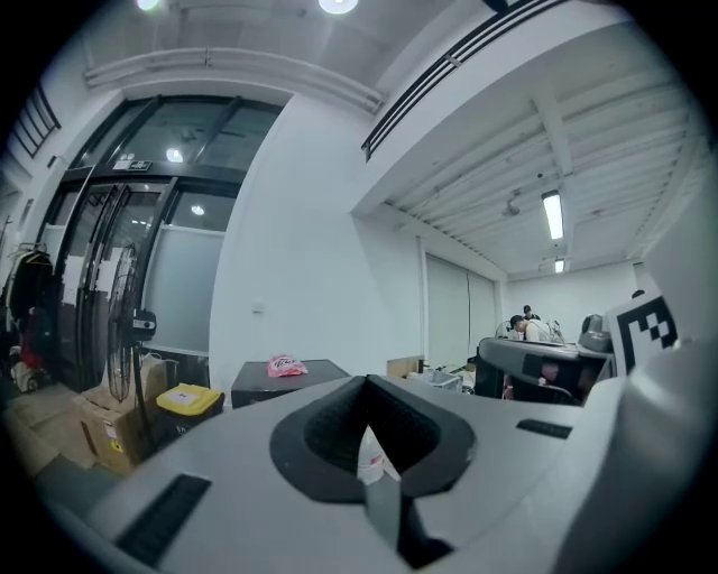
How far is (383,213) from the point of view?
1.974 meters

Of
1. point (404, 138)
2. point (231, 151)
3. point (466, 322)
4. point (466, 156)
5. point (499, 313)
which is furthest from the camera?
point (499, 313)

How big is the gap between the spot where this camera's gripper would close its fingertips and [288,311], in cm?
143.1

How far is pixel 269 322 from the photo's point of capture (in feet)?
4.267

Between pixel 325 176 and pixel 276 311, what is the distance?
1.593 metres

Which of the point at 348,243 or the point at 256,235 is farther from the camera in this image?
the point at 348,243

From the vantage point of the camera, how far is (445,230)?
249.7 centimetres

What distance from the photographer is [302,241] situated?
153.2 cm

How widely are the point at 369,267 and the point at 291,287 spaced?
862mm

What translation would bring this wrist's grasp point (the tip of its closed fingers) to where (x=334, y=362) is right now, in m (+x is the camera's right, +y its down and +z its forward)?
(-0.249, 0.652, 1.401)

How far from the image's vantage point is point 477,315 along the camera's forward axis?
333.3cm

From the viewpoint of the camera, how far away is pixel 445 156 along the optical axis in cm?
124.6

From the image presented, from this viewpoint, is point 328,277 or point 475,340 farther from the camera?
point 475,340

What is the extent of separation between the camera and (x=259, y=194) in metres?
1.377

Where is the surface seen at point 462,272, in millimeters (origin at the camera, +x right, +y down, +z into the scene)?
(2127, -316, 3205)

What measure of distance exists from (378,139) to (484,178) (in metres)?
1.465

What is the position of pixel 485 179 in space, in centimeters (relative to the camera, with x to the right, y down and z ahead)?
(132.3, -115.2, 137.3)

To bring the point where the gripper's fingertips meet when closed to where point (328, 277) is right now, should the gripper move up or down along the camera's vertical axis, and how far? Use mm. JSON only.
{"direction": "up", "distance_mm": 156}

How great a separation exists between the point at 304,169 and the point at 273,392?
6.833 feet

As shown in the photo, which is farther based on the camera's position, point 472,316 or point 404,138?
point 472,316

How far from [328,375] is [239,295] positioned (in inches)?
38.28

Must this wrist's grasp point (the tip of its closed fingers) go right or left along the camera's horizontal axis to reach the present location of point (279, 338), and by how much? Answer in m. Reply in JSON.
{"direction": "left", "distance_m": 0.687}

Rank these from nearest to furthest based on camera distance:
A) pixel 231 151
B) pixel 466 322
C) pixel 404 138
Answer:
pixel 404 138 < pixel 231 151 < pixel 466 322

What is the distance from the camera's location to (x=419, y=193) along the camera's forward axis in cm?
179.6

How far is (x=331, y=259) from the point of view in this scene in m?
1.652

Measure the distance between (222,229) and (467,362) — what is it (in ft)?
14.741

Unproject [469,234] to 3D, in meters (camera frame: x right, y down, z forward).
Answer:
(1.852, -0.909, 2.521)
